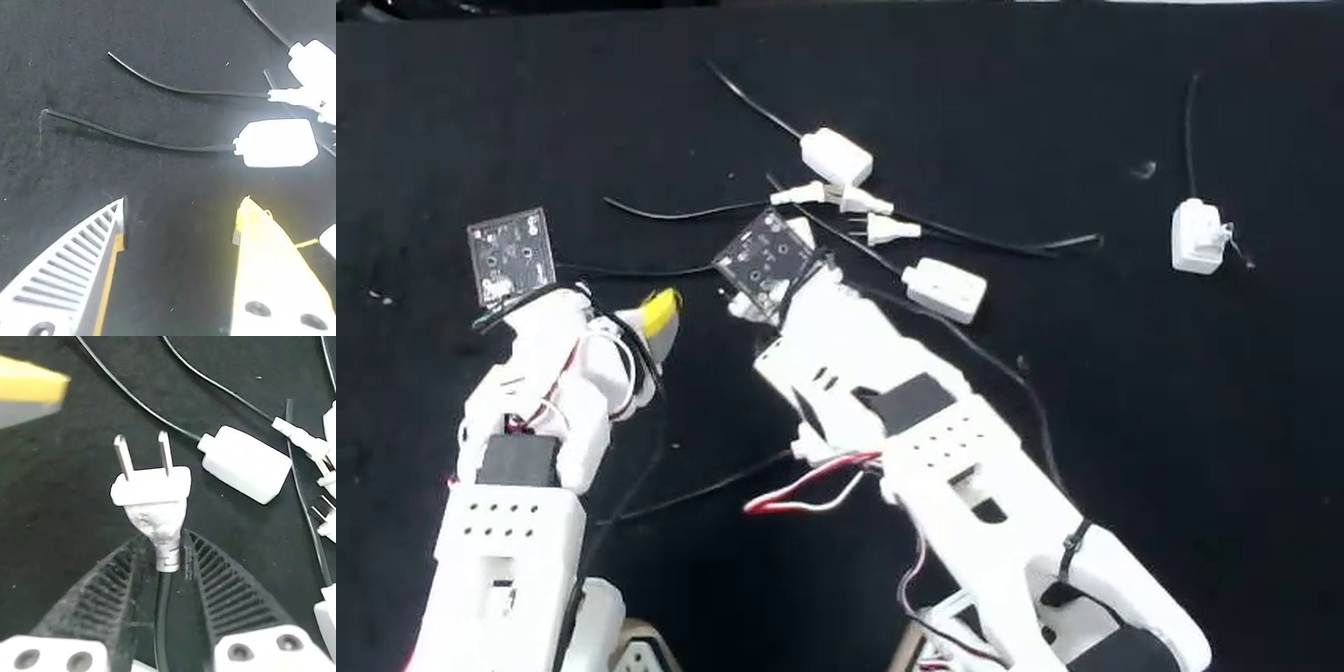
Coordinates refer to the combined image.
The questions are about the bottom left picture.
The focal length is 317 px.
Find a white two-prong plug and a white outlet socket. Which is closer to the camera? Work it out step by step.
White two-prong plug: pixel (151, 492), depth ≈ 10.1 cm
White outlet socket: pixel (243, 463), depth ≈ 19.0 cm
Compare the depths: 10.1 < 19.0
Closer: white two-prong plug
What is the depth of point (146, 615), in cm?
17.3
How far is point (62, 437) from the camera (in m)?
0.191
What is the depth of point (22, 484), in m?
0.180
